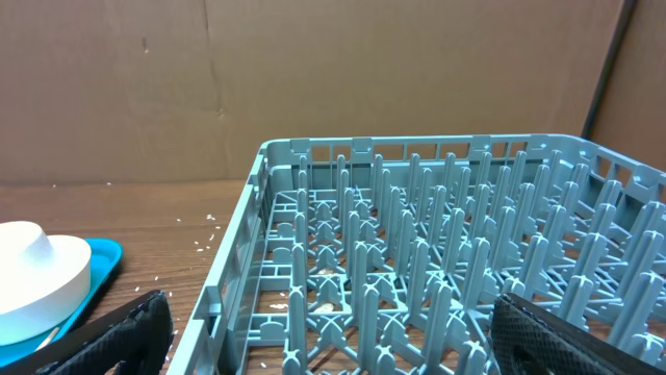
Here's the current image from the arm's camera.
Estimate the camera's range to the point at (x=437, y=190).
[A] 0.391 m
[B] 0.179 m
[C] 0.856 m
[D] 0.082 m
[A]
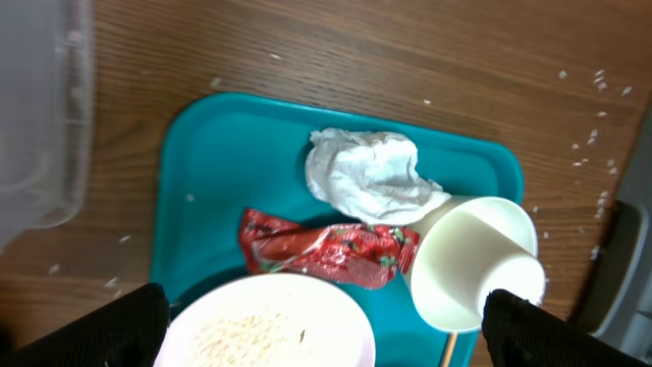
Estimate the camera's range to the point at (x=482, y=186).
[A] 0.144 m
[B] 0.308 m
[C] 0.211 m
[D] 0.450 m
[B]
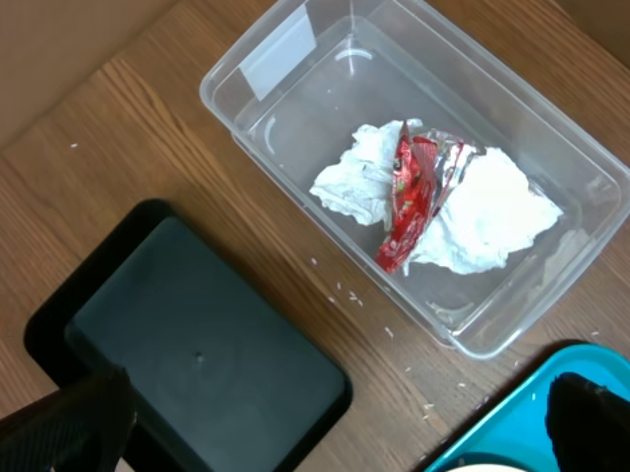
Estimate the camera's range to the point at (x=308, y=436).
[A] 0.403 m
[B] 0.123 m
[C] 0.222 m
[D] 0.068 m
[A]
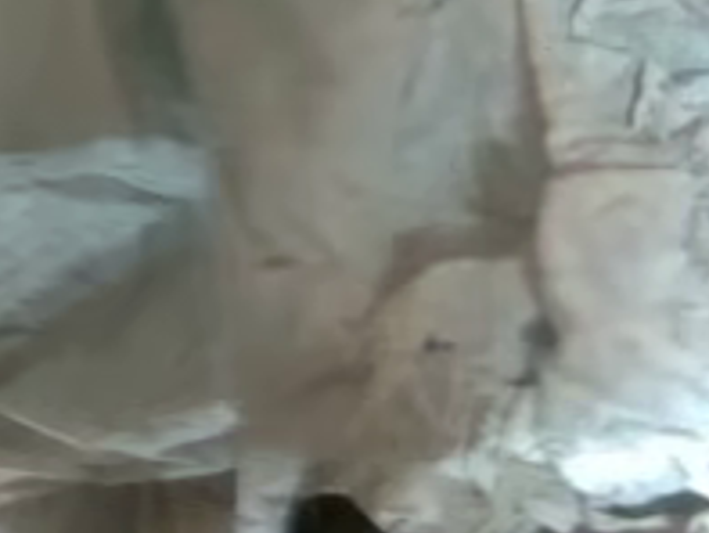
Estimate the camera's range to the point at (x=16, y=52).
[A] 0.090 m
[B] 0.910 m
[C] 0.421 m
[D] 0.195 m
[A]
